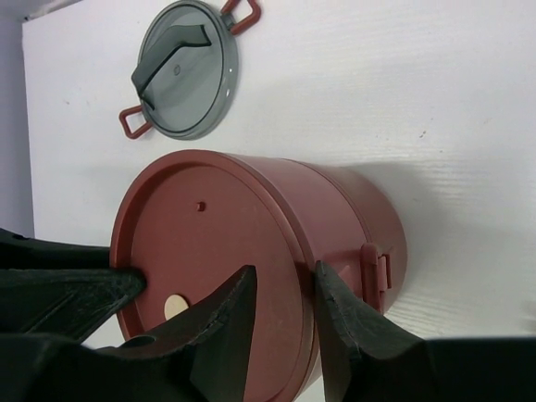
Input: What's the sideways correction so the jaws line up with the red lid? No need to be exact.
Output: left by 47 mm
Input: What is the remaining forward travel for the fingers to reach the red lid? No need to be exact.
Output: approximately 47 mm
